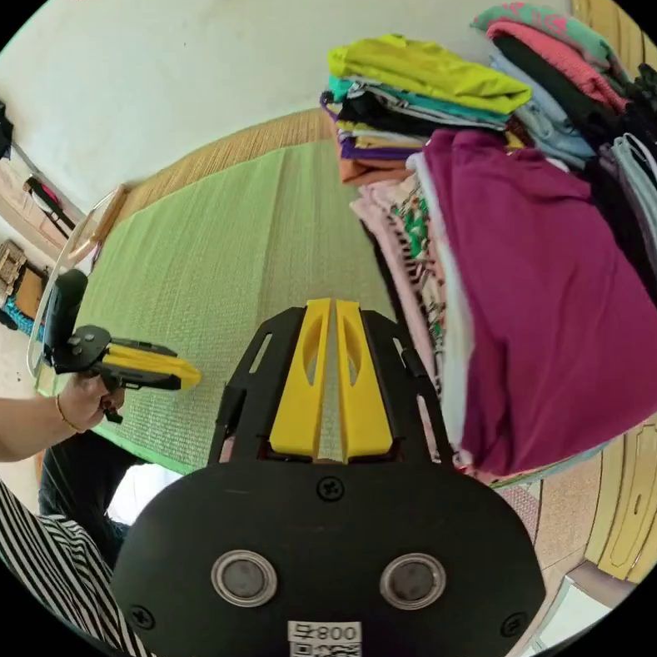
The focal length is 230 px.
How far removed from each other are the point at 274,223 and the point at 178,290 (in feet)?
0.810

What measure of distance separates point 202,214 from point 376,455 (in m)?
0.656

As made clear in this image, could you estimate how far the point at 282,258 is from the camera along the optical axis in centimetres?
38.4

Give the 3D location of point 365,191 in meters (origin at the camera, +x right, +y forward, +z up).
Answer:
(0.064, 0.361, 0.237)

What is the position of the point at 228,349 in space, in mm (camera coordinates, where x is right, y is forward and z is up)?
(-157, 350, -34)

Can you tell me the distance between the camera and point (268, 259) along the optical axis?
0.391 metres

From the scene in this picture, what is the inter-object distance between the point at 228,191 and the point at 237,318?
1.299 ft

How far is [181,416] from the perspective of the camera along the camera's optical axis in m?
0.324

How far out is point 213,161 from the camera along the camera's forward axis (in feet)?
2.086

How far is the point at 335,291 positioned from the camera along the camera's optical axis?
1.105 ft

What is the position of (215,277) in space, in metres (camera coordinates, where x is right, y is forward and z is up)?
(-0.219, 0.414, 0.095)

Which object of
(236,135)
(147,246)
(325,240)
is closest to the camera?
(325,240)

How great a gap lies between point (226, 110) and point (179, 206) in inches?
18.13

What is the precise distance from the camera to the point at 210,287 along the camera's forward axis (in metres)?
0.408

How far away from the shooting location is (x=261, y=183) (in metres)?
0.491

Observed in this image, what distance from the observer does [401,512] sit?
43mm

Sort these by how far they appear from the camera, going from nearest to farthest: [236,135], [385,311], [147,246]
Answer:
[385,311] → [147,246] → [236,135]

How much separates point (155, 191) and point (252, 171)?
1.830ft

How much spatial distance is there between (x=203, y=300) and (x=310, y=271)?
0.213m

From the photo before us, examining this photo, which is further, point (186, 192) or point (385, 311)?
point (186, 192)

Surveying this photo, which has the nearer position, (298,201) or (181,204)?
(298,201)

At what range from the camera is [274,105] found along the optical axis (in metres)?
0.604

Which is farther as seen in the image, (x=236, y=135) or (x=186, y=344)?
(x=236, y=135)
